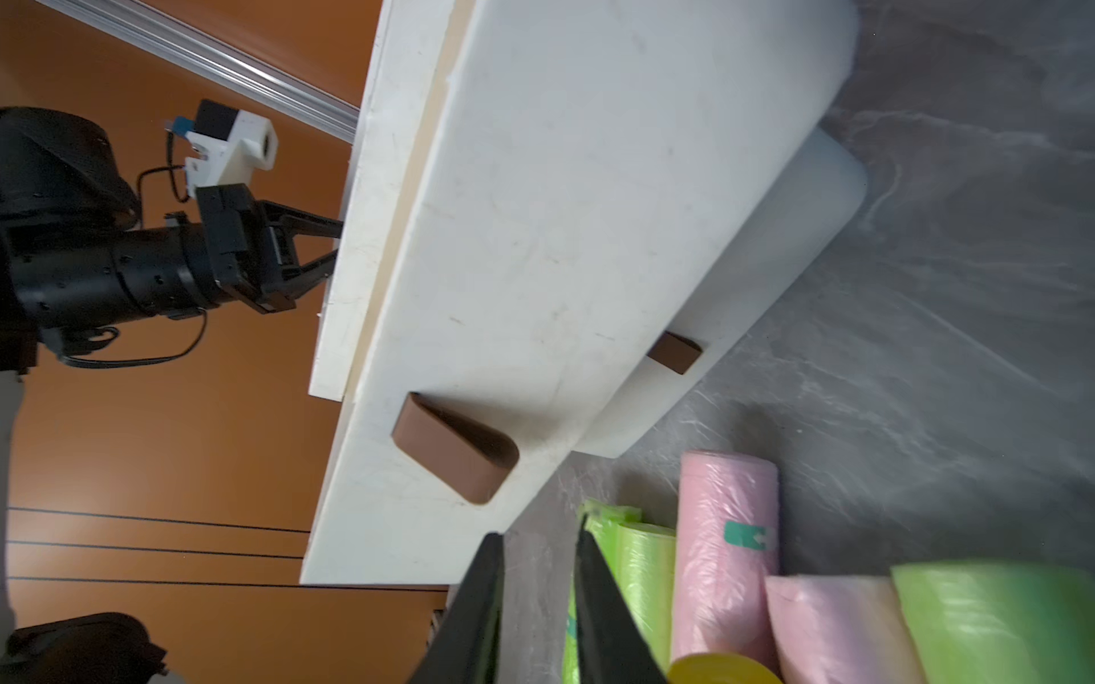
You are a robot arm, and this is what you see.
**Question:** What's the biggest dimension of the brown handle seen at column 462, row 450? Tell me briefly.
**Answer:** Looks like 35 mm.

